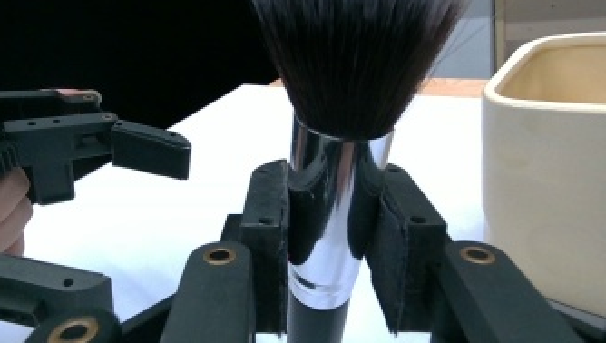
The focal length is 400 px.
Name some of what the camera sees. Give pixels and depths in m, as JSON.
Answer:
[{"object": "cup", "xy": [581, 186], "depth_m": 0.152}, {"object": "brush", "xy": [351, 33], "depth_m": 0.062}]

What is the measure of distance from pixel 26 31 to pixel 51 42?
0.202 ft

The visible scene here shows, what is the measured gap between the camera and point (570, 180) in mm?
154

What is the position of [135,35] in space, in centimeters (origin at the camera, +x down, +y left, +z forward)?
(-43.0, 53.1, 122.3)

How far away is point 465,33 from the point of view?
134.2cm

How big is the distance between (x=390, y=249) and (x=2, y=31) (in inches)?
48.55

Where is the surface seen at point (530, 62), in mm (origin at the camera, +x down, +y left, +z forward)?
(-55, -115, 201)

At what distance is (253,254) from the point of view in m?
0.069

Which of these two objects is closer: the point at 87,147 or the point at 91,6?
the point at 87,147

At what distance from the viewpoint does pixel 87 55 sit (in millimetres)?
1126

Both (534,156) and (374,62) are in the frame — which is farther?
(534,156)

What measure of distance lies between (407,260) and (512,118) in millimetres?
110

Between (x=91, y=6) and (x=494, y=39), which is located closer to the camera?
(x=91, y=6)

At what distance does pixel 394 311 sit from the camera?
0.081 m

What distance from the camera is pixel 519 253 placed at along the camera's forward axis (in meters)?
0.190

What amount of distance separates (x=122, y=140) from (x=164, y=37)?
1.245 m

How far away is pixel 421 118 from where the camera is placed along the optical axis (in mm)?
396

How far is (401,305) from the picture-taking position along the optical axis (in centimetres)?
7.9
